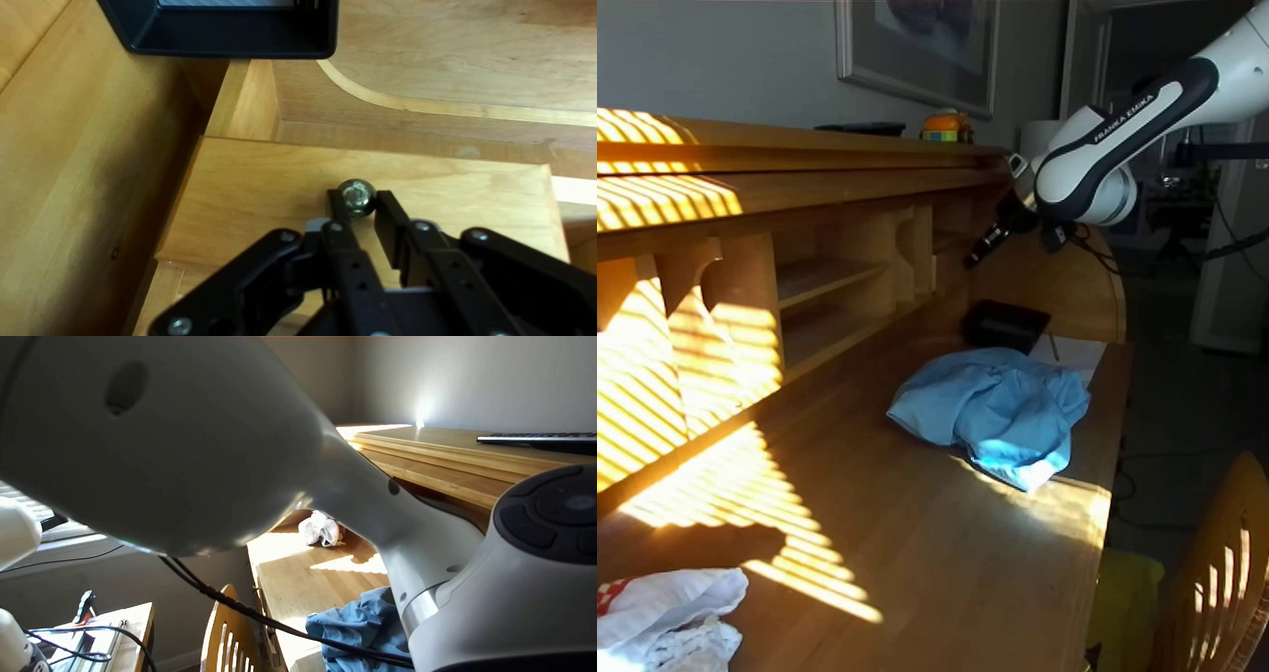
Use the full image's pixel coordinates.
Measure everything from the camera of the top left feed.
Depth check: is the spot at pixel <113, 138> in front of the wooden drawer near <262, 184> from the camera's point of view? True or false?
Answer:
False.
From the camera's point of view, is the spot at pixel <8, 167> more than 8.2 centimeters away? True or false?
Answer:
True.
